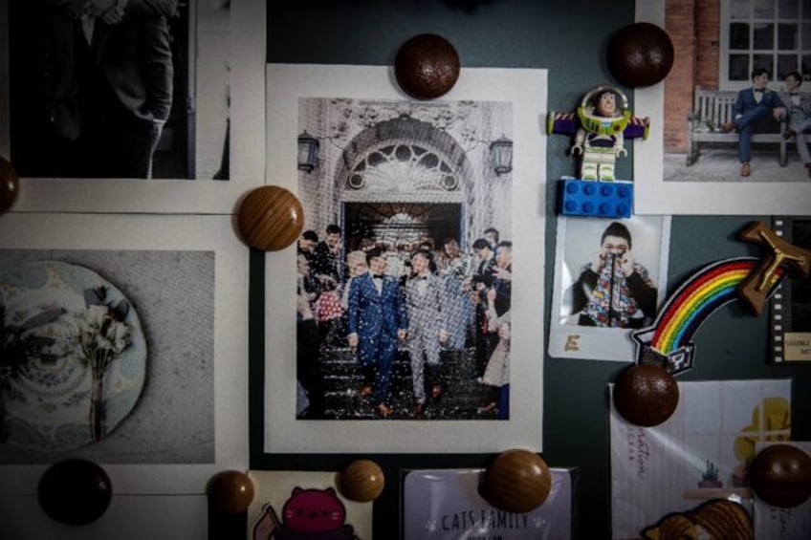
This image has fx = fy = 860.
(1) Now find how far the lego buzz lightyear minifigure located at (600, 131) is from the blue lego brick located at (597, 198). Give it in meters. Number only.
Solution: 0.030
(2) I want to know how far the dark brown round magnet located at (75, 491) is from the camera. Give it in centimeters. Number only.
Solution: 37.8
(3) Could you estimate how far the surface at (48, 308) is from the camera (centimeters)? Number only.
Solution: 38.2
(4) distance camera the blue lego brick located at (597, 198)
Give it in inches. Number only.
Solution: 15.0
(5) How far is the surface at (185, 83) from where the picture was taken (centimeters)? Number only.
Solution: 37.9
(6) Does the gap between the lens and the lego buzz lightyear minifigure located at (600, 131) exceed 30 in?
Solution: No
